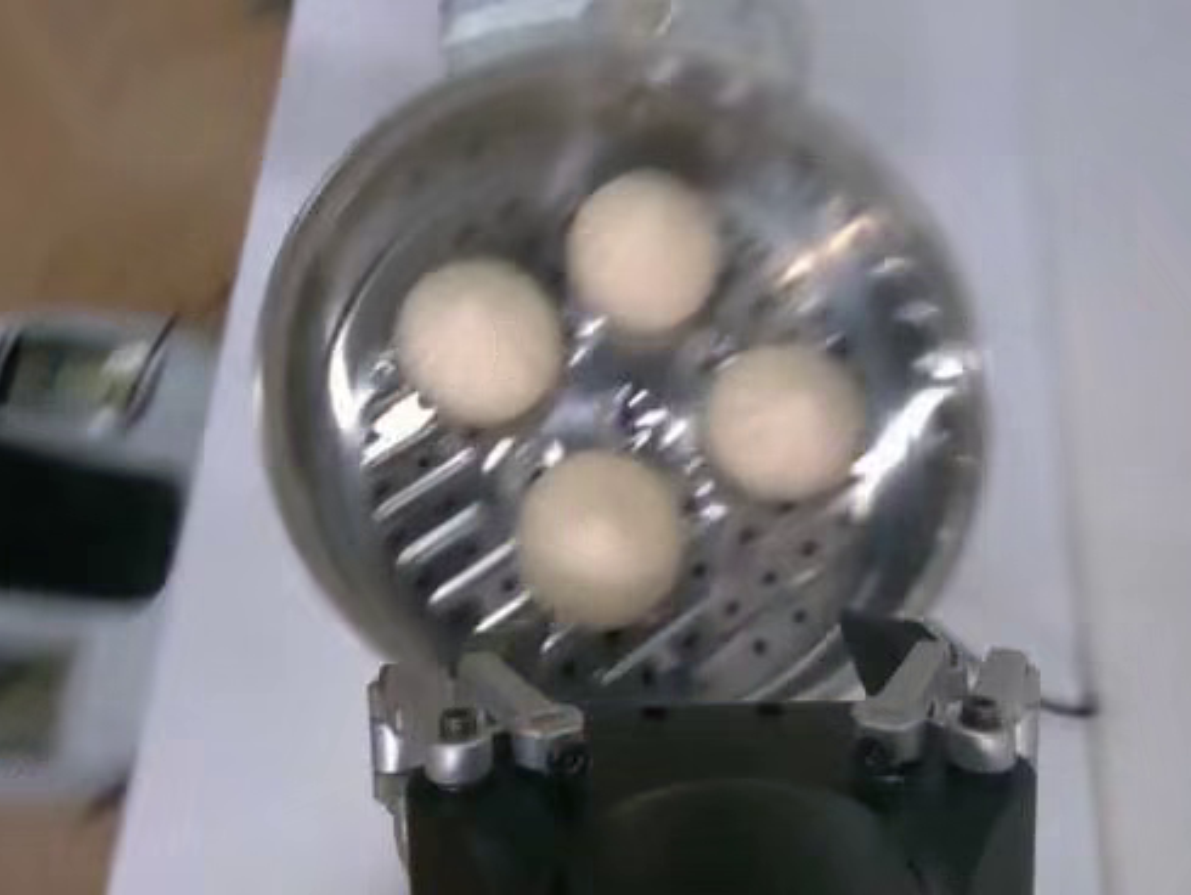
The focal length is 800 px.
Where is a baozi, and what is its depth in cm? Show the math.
Pixel: (642, 249)
Edge pixels: (577, 212), (712, 288)
Size in the image = sqrt((712 - 577)^2 + (288 - 212)^2) = 155 px
Physical size: about 7.5 cm
Distance = focal length * physical size / size in the image = 800 * 7.5 / 155 = 38.7 cm
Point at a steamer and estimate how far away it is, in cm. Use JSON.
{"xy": [915, 524], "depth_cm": 35.3}
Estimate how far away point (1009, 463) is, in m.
0.58
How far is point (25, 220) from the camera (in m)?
1.29
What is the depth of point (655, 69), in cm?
36.5
